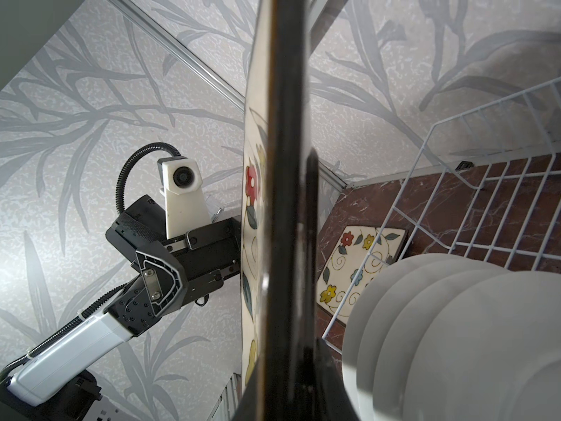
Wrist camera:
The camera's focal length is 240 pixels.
Q: Distance to point (231, 191) exceeds distance to point (498, 110) by how much? Spell it out.
A: forty-five centimetres
Q: Can you tell how far point (542, 76) is from the camera? Spell it out.
A: thirty centimetres
Q: How far off is point (170, 327) from whoever took this picture? Spell it out.
A: seventy-six centimetres
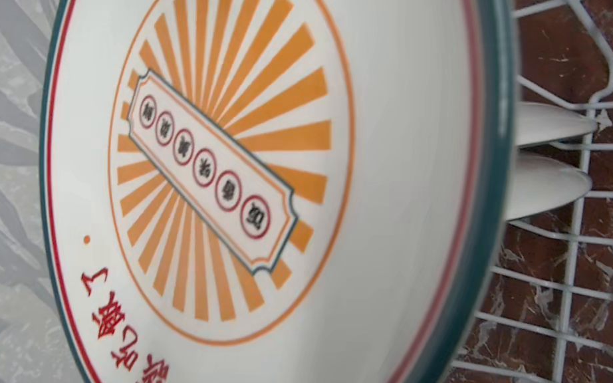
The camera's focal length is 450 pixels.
Q: Distance to point (241, 151) exceeds distance to point (456, 179) by how much? Spell it out.
A: five centimetres
Q: Can you tell how far point (467, 129) is from the camera? Spell it out.
A: nine centimetres
Q: How far off is point (231, 332) from whoever took this picture? Spell it out.
A: fourteen centimetres
